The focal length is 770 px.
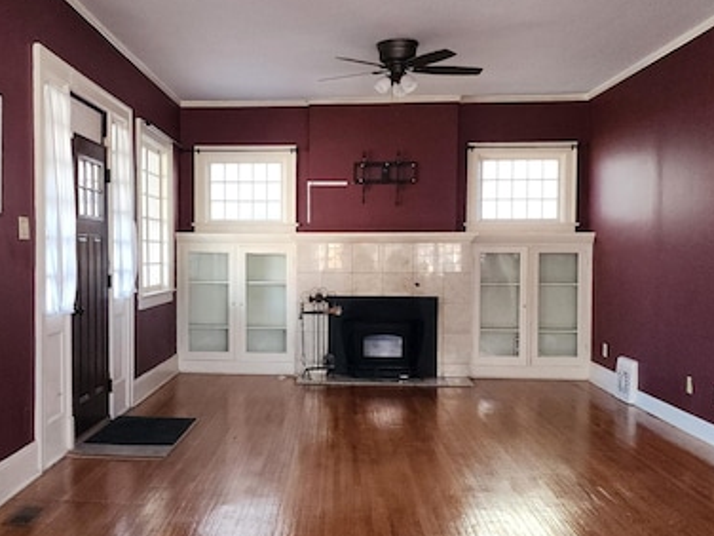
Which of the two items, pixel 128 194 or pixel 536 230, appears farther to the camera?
pixel 536 230

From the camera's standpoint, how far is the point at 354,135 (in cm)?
781

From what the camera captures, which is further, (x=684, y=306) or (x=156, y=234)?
(x=156, y=234)

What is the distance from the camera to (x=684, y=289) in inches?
228

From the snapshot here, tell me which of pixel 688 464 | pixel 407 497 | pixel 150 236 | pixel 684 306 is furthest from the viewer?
pixel 150 236

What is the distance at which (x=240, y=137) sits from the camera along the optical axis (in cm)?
789

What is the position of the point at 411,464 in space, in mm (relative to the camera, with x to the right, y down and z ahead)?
(310, 1159, 4555)

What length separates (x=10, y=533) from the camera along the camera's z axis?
10.5 feet

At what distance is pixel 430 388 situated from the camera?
7159 mm

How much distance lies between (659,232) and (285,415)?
126 inches

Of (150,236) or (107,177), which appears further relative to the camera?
(150,236)

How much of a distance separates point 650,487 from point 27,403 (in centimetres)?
335

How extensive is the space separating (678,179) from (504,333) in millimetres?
2584

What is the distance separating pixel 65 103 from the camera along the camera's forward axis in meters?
4.41

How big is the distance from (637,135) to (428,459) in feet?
11.7

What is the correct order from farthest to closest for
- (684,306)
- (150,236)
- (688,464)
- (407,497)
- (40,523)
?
1. (150,236)
2. (684,306)
3. (688,464)
4. (407,497)
5. (40,523)

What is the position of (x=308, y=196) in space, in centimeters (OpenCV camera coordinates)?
(-51, -72, 784)

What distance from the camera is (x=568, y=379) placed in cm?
785

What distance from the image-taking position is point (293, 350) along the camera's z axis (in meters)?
7.79

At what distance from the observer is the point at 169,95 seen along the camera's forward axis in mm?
7401

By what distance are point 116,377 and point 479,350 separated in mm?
3843

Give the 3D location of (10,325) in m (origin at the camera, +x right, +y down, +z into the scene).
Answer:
(-1.74, 0.29, 3.68)

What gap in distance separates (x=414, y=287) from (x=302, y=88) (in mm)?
2211
